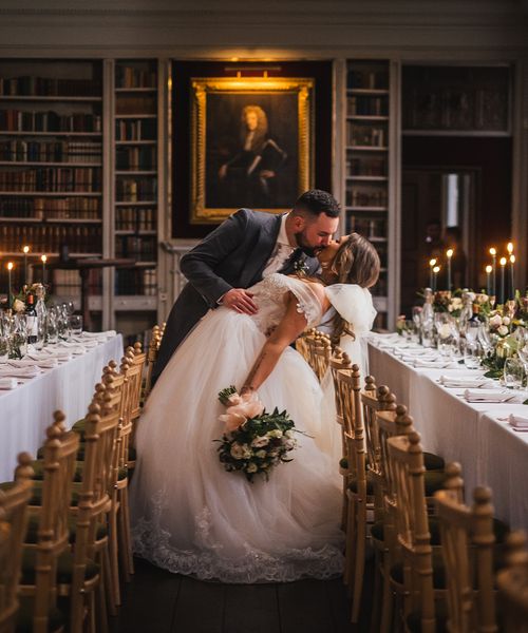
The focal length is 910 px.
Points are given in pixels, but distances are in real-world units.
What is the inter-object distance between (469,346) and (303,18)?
576cm

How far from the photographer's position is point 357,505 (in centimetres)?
364

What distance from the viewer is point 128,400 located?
3.87 metres

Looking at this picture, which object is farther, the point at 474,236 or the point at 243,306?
the point at 474,236

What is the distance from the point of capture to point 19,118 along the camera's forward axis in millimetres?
9898

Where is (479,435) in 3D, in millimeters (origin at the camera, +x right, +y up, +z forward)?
(767, -422, 3244)

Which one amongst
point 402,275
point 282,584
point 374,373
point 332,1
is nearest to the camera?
point 282,584

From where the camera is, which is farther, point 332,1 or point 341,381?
point 332,1

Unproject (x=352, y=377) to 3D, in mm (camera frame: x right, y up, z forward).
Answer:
(335, -231, 3469)

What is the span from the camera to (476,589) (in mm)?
2393

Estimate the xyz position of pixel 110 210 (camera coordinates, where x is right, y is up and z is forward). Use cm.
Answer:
(-167, 115, 994)

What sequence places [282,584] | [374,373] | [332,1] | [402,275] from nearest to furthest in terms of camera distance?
1. [282,584]
2. [374,373]
3. [332,1]
4. [402,275]

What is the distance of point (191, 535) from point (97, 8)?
293 inches

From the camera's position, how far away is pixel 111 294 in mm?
10016

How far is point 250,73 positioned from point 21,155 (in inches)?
104

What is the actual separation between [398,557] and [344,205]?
7.55m

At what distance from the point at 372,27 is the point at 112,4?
2.79 m

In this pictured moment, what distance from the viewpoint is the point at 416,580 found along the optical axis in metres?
2.37

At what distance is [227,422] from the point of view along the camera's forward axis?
12.1 ft

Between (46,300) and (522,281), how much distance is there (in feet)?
19.6

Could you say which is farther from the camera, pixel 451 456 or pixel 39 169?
pixel 39 169

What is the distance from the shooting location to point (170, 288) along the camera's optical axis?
10016 millimetres

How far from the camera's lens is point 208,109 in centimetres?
999
